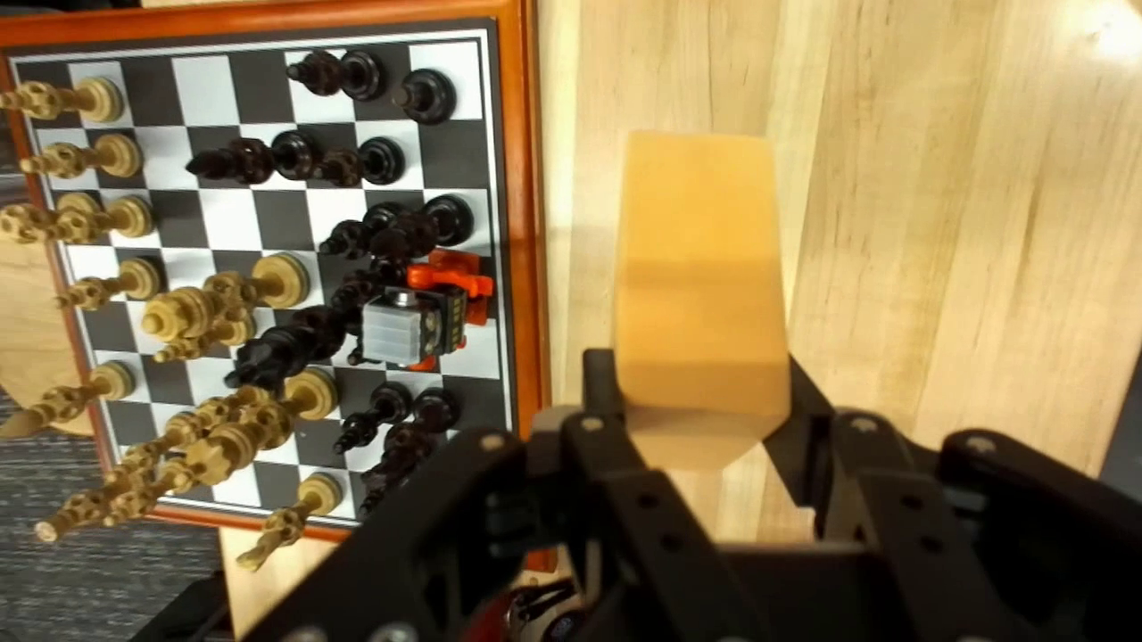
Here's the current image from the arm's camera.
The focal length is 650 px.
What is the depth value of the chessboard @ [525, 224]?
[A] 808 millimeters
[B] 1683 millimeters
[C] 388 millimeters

[C]

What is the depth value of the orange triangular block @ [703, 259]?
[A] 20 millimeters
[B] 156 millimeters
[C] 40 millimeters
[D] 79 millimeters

[B]

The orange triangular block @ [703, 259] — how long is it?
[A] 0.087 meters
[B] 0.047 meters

[A]

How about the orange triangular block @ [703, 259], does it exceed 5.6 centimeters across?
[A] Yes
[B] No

[B]

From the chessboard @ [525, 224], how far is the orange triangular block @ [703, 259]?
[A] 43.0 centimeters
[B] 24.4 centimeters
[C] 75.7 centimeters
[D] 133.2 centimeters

[B]

